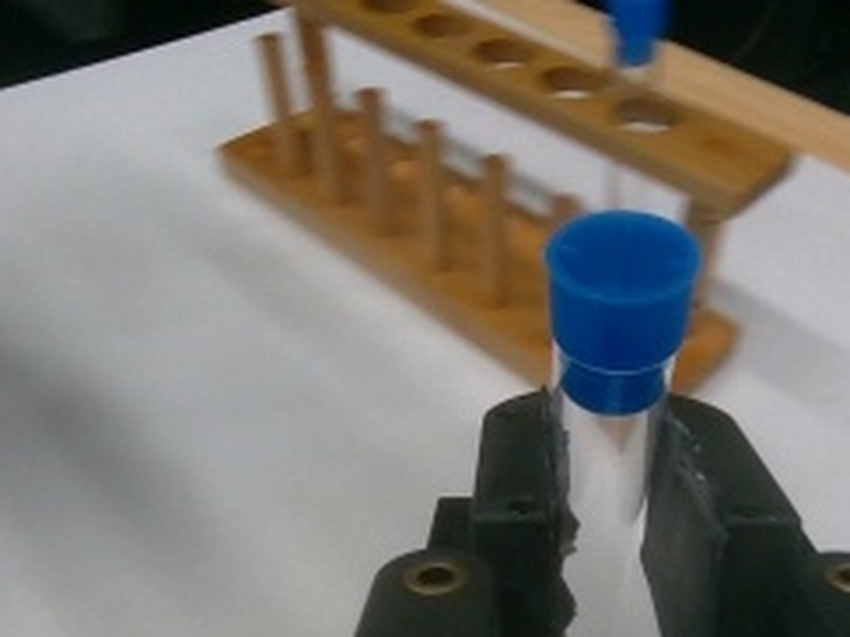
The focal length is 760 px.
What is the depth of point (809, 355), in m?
0.294
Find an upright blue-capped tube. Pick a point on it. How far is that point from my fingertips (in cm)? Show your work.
Where the fingertips would meet: at (587, 463), depth ≈ 11.2 cm
Upright blue-capped tube: at (620, 316), depth ≈ 6.2 cm
Ahead = object depth - fingertip depth = 6.2 - 11.2 = -5.0 cm
Right of the fingertips ≈ -0.1 cm
Down from the fingertips ≈ -1.5 cm
Total distance = √(ahead² + right² + down²) = √((-5.0)² + (-0.1)² + (-1.5)²) = 5.2 cm
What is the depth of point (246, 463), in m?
0.248
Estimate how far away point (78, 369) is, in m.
0.272
